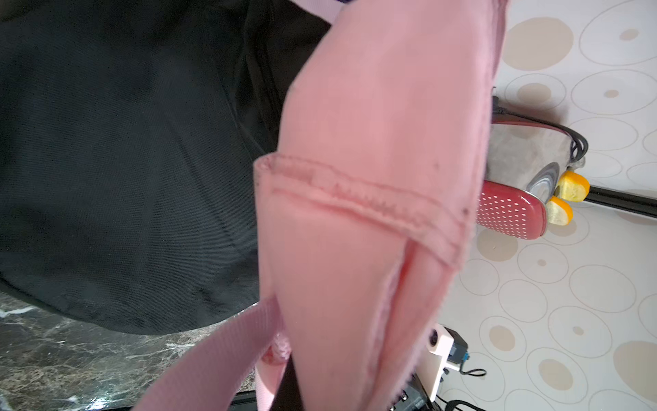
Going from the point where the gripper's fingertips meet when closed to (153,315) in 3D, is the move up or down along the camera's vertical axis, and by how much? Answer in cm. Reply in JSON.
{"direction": "down", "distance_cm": 3.9}

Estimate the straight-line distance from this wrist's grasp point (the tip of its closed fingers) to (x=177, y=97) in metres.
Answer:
0.153

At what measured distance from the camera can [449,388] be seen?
2.208 feet

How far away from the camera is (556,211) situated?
1.551ft

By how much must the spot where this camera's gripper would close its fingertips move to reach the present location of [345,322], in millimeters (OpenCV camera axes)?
(6, -16, -23)

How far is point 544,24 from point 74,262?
0.666 m

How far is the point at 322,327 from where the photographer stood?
0.237 feet

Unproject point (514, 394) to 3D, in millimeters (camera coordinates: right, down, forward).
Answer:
(485, 460, 591)

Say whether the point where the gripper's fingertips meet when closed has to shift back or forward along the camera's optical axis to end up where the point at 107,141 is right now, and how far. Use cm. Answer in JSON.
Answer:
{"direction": "forward", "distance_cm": 4.1}

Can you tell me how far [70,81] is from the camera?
4.69 inches

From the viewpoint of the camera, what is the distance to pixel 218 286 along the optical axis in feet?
0.752

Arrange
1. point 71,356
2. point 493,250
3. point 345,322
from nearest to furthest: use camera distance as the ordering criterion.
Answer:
point 345,322 < point 71,356 < point 493,250

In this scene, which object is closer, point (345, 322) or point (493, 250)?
point (345, 322)

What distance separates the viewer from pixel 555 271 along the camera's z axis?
0.632 meters

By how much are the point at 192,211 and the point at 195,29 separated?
114 millimetres

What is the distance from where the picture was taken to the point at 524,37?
0.417 m

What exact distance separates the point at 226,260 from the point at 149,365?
18.8cm

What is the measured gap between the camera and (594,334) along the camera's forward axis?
21.63 inches

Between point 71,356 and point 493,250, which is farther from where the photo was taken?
point 493,250

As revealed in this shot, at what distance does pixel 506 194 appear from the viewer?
47.2cm

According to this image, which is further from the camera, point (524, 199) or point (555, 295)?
point (555, 295)

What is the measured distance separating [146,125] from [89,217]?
66mm

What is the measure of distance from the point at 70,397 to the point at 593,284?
100.8cm

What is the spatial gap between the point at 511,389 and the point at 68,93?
0.931 metres

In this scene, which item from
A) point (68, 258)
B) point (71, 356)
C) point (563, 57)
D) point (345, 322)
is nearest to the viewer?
point (345, 322)

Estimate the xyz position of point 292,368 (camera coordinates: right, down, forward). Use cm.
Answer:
(-1.0, 4.4, 6.5)

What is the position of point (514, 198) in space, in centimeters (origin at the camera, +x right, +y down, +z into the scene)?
(38.2, -1.1, 46.6)
